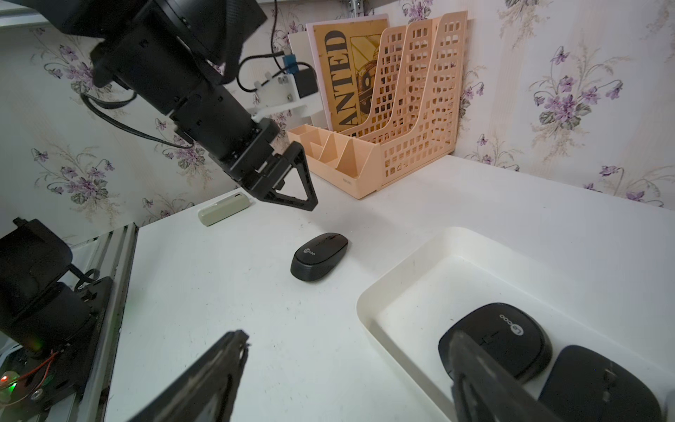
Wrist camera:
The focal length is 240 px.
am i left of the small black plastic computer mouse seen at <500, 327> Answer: Yes.
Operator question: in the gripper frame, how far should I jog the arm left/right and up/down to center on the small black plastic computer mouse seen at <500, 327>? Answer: Right by 5.8 in; down by 4.0 in.
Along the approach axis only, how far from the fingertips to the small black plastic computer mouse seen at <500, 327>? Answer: About 3.5 in.
